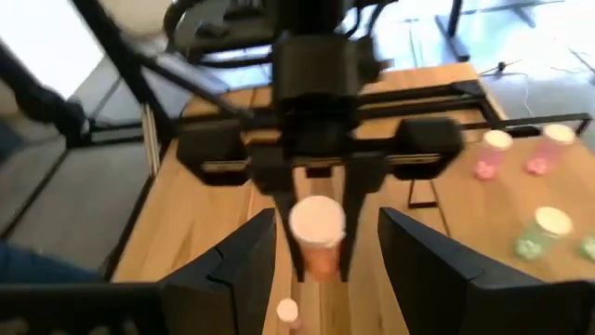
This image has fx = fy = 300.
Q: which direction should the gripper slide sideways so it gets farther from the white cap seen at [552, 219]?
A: Left
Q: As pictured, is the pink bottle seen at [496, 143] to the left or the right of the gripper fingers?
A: Right
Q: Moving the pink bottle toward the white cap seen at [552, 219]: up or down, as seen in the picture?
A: Down
